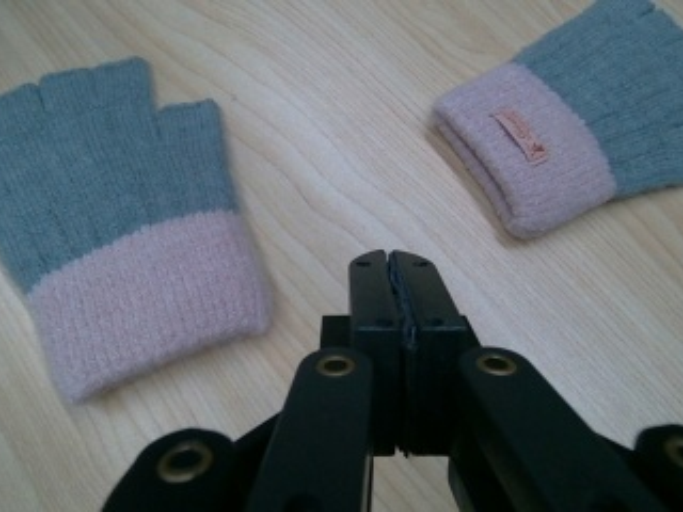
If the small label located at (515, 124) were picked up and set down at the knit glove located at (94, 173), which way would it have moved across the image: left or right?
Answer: Left.
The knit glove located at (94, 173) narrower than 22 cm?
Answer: Yes.
